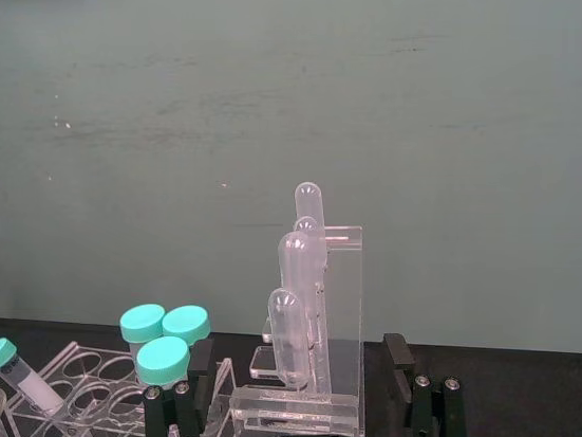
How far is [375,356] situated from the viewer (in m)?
0.430

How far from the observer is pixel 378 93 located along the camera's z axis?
683 millimetres

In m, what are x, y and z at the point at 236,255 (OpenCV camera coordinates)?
(-0.115, 0.077, 0.870)

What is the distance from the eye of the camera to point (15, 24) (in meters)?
0.758

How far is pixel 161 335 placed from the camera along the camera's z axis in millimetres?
308

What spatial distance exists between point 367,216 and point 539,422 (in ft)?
1.559

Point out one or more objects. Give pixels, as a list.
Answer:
- tall acrylic stand (314, 376)

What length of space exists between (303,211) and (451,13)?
0.547 meters

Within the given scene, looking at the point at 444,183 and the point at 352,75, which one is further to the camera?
the point at 444,183

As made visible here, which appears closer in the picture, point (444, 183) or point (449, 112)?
point (449, 112)

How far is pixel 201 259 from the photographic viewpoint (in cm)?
89.1

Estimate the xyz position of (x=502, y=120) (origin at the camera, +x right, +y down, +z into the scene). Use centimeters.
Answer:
(33.7, -15.7, 66.3)

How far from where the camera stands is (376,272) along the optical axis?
0.831 meters

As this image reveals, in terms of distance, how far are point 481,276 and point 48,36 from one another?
93.2 centimetres

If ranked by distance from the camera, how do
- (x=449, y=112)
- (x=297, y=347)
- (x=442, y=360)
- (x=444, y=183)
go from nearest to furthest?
(x=297, y=347) < (x=442, y=360) < (x=449, y=112) < (x=444, y=183)

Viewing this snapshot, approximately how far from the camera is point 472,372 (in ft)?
1.296

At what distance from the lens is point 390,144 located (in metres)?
0.716

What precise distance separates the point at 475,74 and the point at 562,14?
5.22 inches
